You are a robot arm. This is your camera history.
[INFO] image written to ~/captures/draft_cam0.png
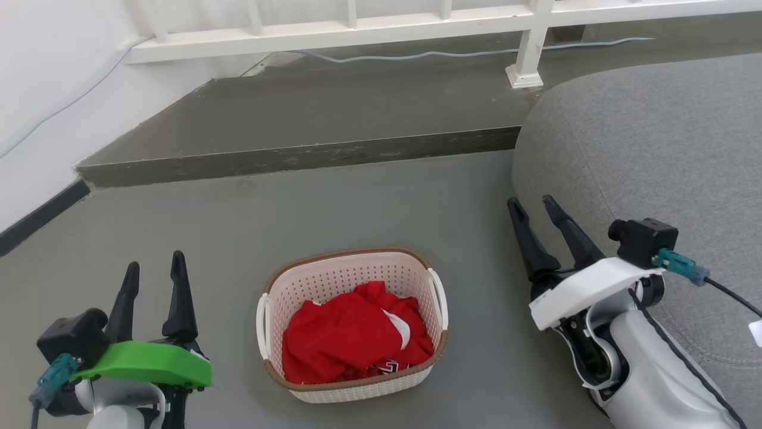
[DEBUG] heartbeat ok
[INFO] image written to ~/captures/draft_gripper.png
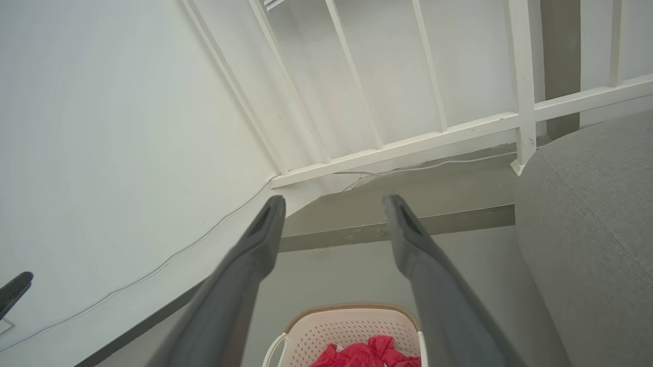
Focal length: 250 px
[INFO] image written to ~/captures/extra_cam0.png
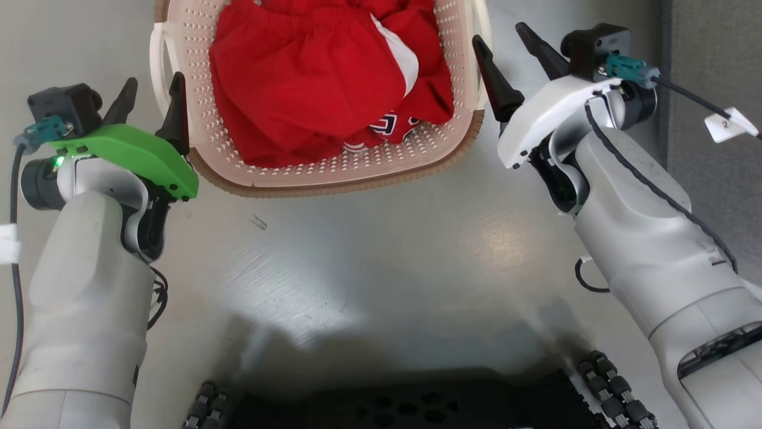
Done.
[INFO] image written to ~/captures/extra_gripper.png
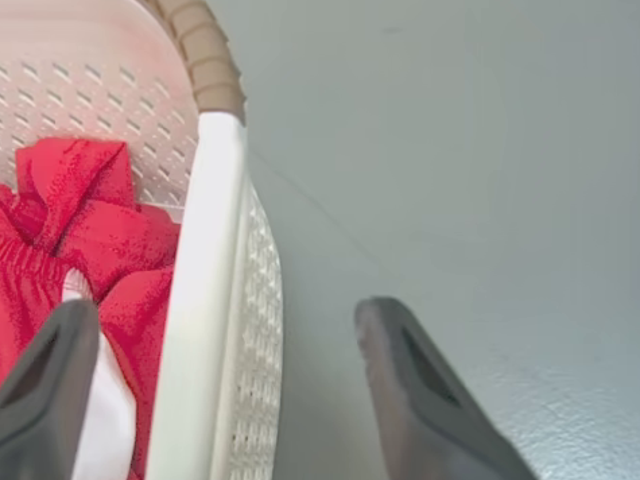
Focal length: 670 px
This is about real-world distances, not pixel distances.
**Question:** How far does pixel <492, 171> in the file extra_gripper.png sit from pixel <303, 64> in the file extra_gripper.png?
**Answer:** 92 mm

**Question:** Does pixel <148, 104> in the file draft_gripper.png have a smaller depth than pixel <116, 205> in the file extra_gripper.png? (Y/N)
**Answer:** N

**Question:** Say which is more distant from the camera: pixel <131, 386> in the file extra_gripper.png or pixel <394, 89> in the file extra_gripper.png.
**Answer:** pixel <394, 89> in the file extra_gripper.png

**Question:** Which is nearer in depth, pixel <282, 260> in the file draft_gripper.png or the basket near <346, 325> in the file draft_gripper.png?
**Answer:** the basket near <346, 325> in the file draft_gripper.png

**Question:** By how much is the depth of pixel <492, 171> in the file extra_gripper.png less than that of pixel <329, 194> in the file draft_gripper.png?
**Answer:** 830 mm

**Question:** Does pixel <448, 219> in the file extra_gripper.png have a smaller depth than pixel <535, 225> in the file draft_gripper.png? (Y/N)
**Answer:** Y

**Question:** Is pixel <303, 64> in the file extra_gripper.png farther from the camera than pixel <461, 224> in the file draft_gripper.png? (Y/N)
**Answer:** N

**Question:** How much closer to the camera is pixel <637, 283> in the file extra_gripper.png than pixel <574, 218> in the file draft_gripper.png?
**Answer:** 48 mm

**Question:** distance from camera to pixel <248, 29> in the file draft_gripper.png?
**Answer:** 828 mm

